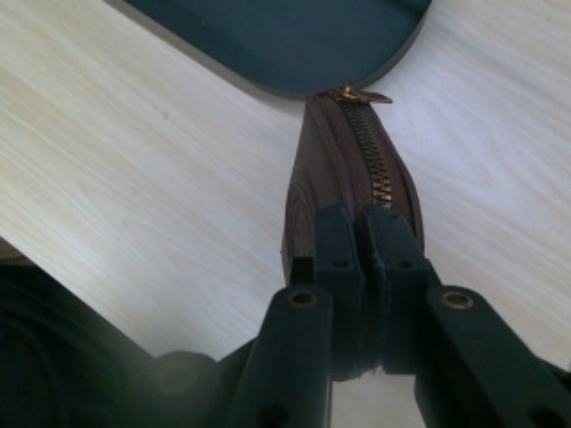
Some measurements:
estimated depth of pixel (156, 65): 273 mm.
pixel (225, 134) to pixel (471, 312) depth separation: 203 mm.
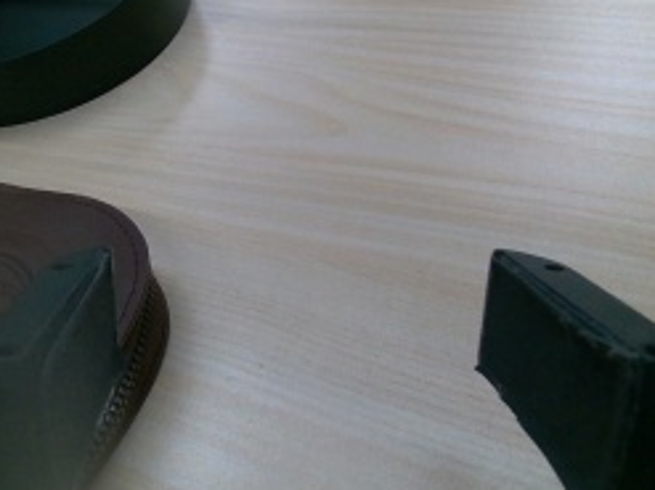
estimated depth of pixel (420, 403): 151 mm.
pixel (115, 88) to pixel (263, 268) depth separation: 58 mm.
